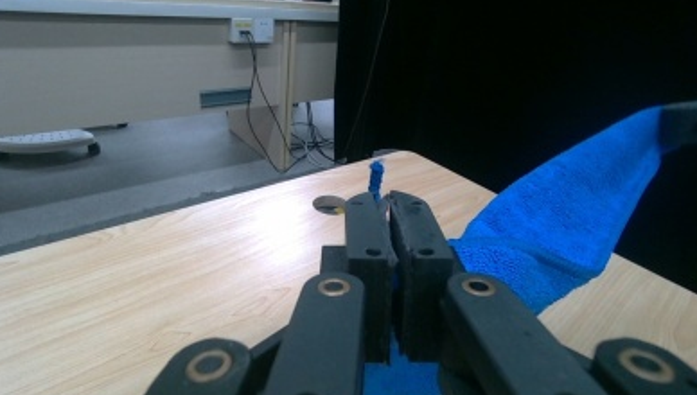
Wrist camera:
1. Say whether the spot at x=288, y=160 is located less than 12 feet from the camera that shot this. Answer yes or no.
Yes.
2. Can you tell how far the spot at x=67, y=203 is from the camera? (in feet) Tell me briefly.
About 4.6 feet.
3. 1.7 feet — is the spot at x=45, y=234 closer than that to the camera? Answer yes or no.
No.
